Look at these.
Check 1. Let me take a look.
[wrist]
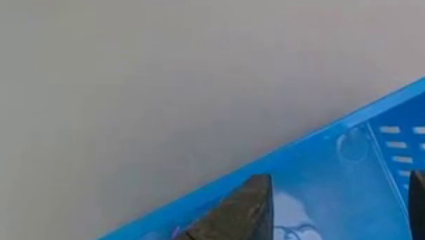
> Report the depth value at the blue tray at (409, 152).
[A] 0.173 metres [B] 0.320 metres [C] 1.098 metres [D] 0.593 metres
A
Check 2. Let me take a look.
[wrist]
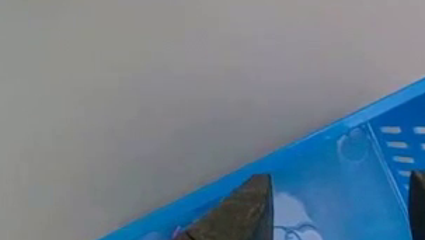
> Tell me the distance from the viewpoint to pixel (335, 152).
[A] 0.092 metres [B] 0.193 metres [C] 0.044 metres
B
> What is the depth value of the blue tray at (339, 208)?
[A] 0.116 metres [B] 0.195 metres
B
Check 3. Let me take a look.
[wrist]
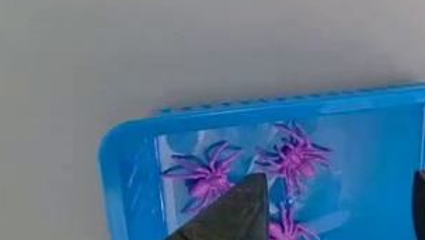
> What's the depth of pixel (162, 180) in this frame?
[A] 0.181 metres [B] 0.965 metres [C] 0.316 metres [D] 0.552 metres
A
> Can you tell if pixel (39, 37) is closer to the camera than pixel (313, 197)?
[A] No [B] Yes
B
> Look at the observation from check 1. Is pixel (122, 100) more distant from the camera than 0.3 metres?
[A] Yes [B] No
B
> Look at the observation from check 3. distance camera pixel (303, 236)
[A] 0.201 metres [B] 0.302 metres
A
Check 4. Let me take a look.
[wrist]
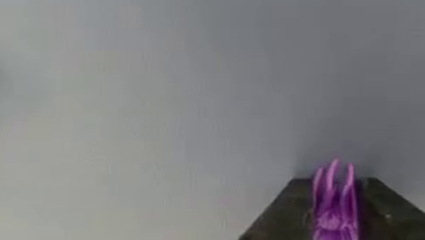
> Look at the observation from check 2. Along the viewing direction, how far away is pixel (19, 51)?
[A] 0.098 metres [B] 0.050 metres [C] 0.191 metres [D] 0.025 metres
C
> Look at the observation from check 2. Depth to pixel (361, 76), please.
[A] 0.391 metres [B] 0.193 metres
B
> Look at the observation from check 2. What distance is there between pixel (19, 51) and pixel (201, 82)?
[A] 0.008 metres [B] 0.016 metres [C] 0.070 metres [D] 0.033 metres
C
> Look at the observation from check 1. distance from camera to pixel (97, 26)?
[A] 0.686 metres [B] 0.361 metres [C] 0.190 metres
C
